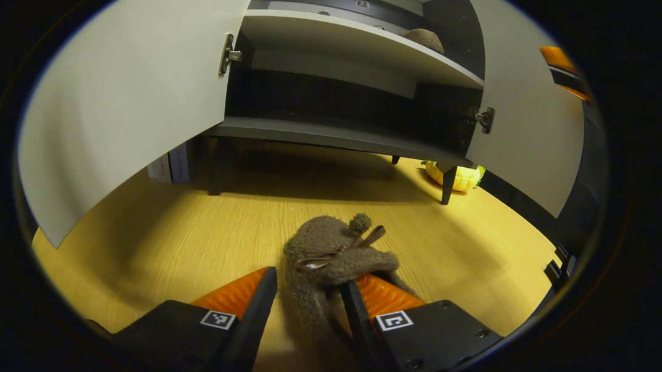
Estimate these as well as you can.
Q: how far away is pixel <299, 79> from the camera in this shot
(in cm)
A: Somewhere near 44.1 cm.
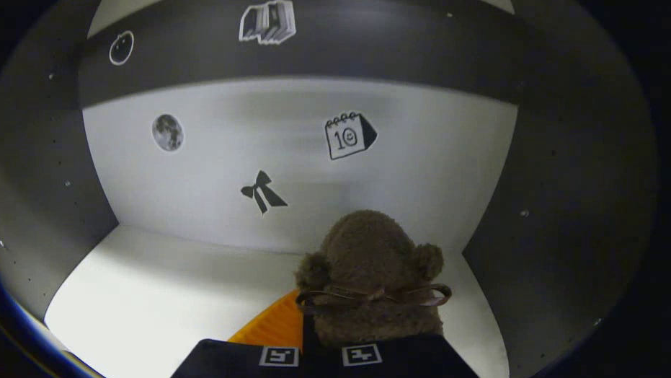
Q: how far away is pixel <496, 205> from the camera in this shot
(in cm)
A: Somewhere near 20.5 cm.
